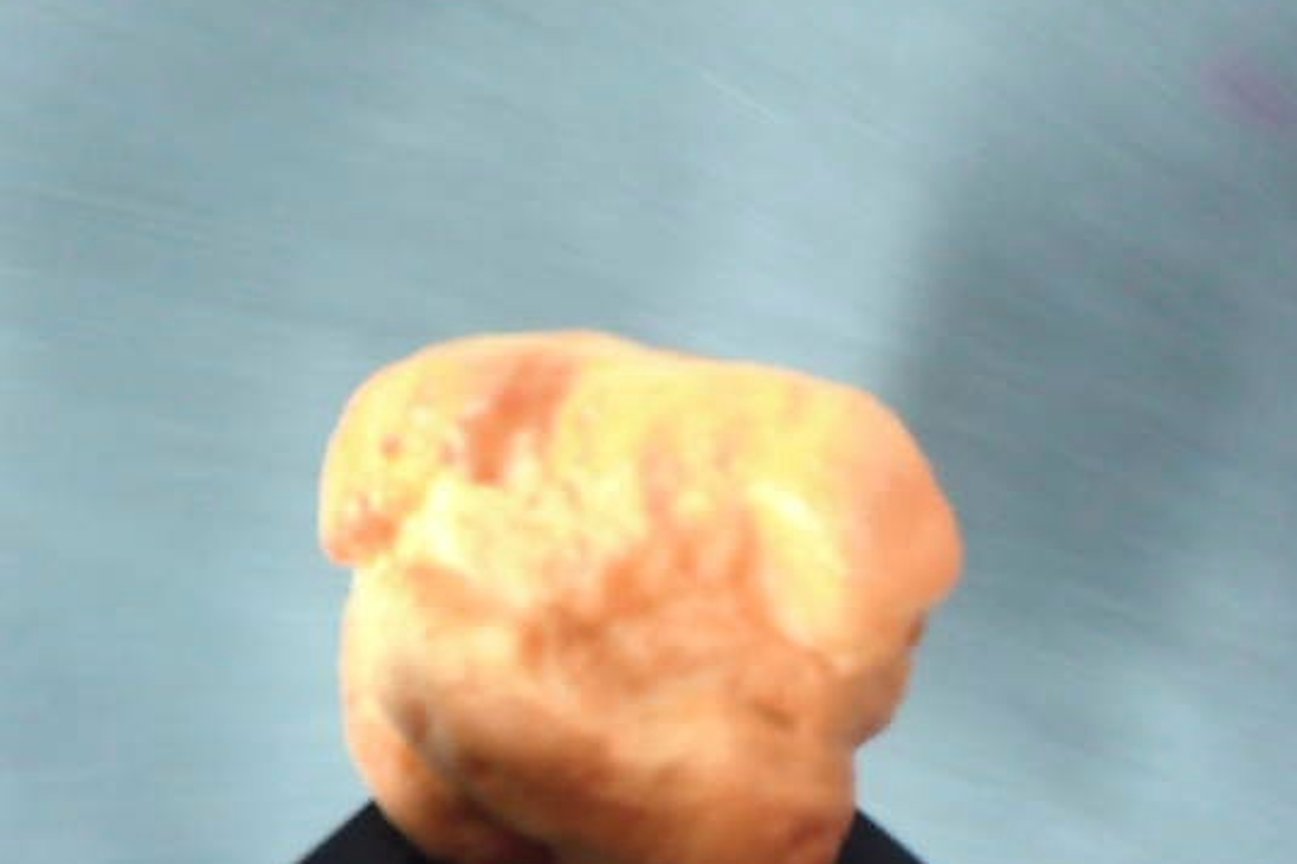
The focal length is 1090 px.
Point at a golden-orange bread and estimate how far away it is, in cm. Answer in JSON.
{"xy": [654, 572], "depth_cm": 7.8}
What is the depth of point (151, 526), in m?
0.299
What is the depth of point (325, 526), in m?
0.088
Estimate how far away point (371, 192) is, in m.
0.279
